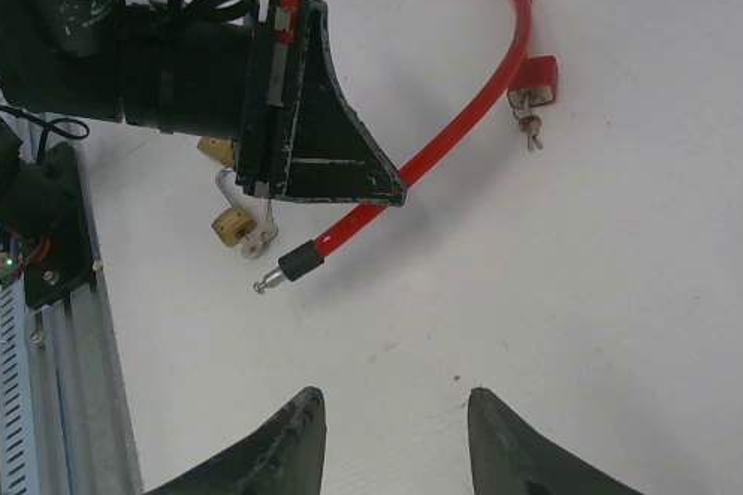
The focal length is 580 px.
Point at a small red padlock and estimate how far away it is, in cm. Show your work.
Pixel: (535, 84)
Opposite edges: (532, 57), (532, 108)
Apparent size = 108 - 57 = 51 px
Physical size ≈ 3.7 cm
Depth = focal length × physical size / apparent size = 580 × 3.7 / 51 = 42.1 cm
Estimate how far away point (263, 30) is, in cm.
25.8
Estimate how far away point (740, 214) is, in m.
0.35
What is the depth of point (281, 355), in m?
0.42
